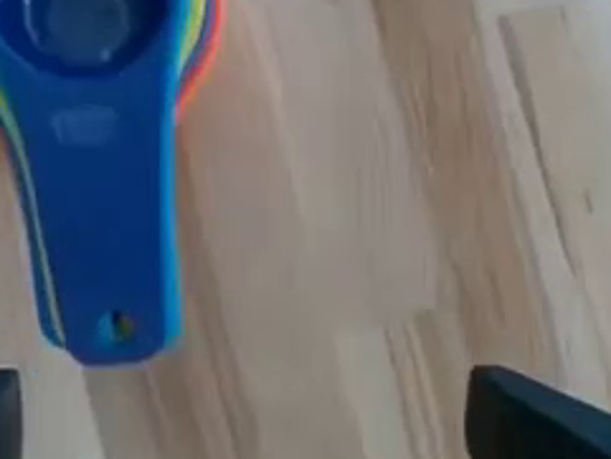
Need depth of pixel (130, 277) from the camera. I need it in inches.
8.7 inches
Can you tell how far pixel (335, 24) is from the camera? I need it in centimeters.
30.6 centimeters
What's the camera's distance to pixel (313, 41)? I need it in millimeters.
304 millimeters
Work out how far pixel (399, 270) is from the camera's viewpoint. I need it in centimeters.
30.0 centimeters
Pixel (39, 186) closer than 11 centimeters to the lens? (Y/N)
N
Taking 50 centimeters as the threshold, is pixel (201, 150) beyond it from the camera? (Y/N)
N
